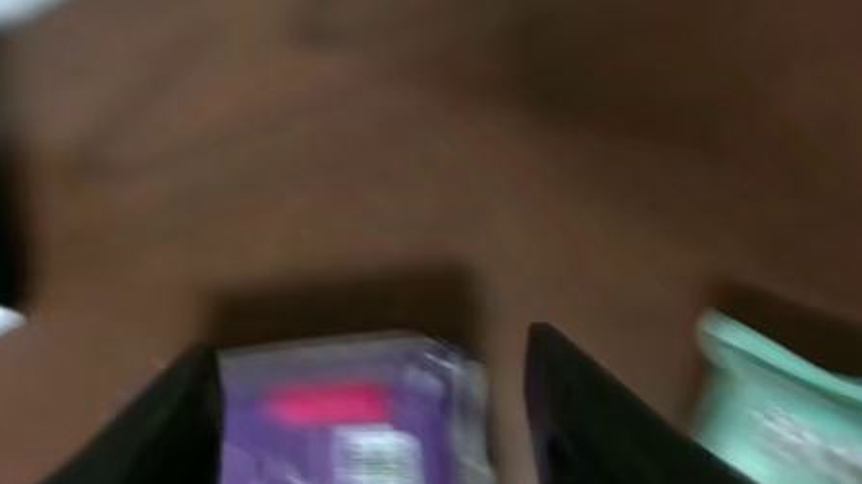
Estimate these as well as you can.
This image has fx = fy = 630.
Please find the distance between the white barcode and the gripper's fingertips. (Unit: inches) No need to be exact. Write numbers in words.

four inches

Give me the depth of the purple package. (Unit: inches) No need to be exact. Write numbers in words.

eight inches

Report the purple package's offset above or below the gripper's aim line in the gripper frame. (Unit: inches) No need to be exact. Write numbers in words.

three inches down

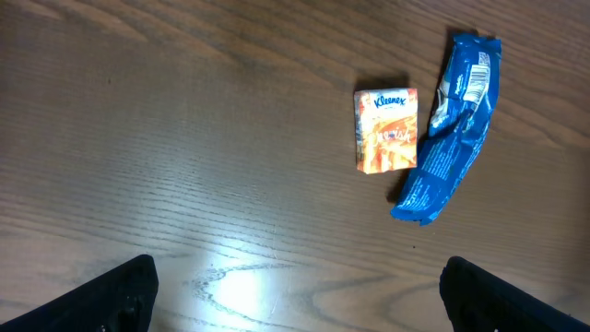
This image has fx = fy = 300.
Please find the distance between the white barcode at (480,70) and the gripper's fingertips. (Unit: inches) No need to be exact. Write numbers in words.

eleven inches

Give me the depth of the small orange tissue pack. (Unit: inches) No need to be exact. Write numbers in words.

ten inches

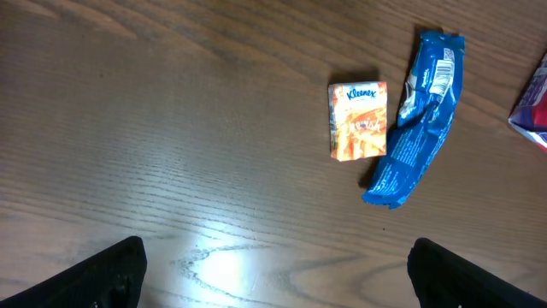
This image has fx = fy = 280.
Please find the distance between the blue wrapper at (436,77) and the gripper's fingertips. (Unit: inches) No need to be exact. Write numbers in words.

ten inches

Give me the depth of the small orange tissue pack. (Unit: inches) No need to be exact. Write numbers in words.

ten inches

